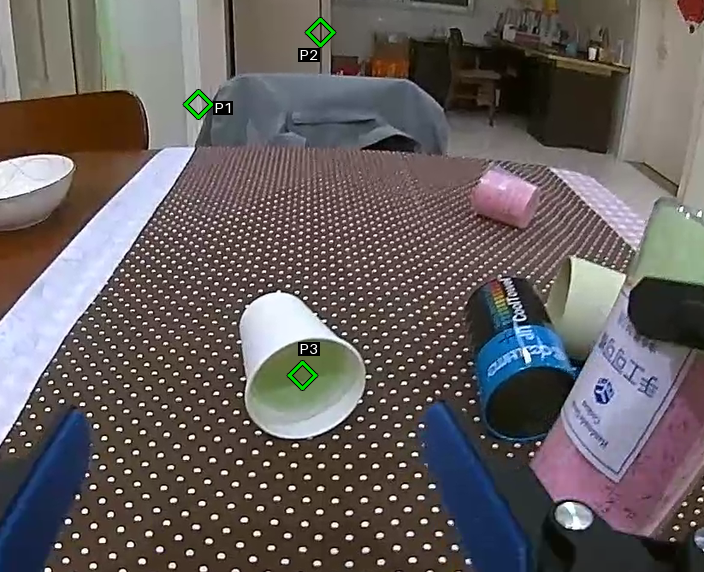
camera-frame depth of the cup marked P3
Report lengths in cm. 31.9 cm.
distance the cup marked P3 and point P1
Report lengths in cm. 230.3 cm.
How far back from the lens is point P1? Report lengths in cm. 231.9 cm.
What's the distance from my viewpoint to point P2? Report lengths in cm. 354.3 cm.
